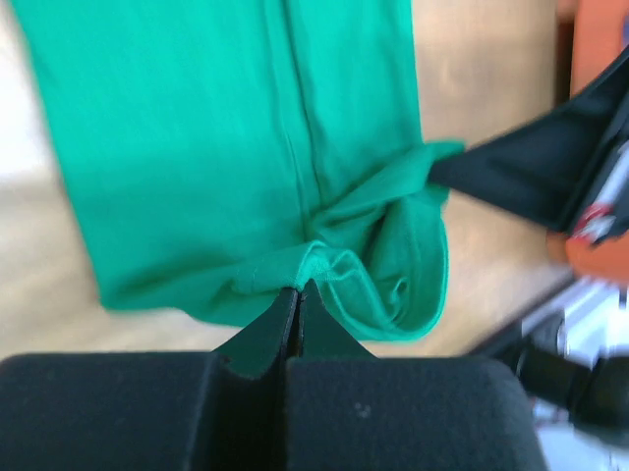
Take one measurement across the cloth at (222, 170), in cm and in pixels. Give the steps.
True size ≈ 19.2 cm
Edges: (61, 170), (428, 170)
Apparent size = 428 - 61 = 367 px
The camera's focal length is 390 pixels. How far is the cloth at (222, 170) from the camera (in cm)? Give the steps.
Depth = focal length × true size / apparent size = 390 × 19.2 / 367 = 20.4 cm
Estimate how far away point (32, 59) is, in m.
0.159
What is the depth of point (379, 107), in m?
0.274
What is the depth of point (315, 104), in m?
0.241
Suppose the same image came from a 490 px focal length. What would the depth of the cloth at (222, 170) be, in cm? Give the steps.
Depth = focal length × true size / apparent size = 490 × 19.2 / 367 = 25.6 cm
